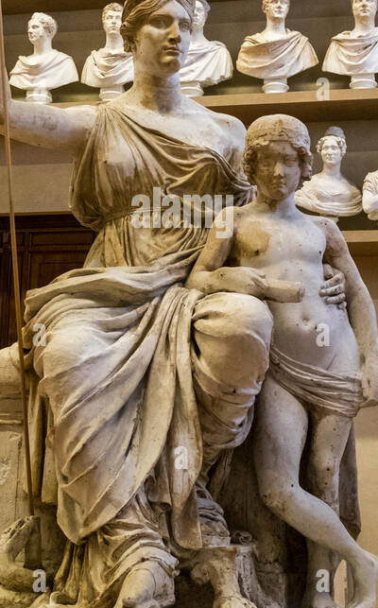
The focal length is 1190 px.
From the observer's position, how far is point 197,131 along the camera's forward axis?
3.60 metres

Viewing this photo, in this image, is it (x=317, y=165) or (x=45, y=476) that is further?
(x=317, y=165)

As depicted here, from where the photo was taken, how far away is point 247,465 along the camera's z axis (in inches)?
129

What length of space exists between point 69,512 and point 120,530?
18cm

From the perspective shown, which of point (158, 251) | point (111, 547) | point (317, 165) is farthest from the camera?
point (317, 165)

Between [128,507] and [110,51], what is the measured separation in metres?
5.16

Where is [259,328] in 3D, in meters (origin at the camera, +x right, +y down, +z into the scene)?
(0.17, 0.06, 2.92)

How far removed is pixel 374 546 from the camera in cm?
715

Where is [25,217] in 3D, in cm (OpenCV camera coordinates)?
(-113, -60, 817)

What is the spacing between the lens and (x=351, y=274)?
338 cm

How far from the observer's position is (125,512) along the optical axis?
115 inches

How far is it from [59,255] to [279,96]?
75.0 inches

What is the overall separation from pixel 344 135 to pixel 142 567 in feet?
17.5

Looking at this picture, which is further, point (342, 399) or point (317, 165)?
point (317, 165)

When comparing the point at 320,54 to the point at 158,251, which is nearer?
the point at 158,251

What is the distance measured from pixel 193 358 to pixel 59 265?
5.19 metres

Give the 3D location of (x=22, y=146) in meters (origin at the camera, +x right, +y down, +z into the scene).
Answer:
(-1.16, -1.10, 8.28)

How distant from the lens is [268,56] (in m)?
7.54

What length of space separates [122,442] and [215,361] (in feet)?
1.01

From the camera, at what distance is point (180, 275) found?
3.34 metres

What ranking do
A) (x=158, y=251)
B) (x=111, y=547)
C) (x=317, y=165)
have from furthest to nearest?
(x=317, y=165)
(x=158, y=251)
(x=111, y=547)

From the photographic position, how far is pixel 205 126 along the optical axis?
144 inches

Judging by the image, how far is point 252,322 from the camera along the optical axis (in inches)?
115
